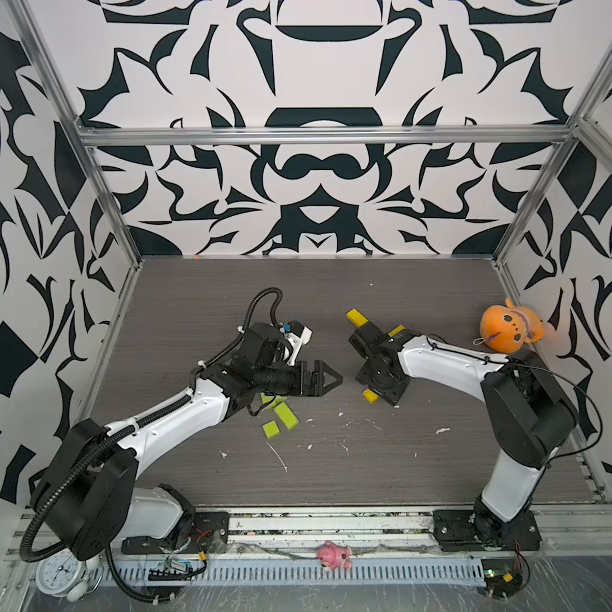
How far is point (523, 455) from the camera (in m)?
0.499
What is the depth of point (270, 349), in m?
0.665
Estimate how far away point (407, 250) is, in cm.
125.9
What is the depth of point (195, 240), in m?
1.229
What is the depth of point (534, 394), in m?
0.541
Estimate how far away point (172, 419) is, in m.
0.511
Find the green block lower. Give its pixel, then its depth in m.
(282, 411), 0.902 m
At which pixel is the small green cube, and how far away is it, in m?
(270, 428), 0.880 m
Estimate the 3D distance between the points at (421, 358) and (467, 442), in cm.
37.6
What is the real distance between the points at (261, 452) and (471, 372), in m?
0.513
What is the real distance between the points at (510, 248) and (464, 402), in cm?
56.4
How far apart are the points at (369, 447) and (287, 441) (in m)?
0.184
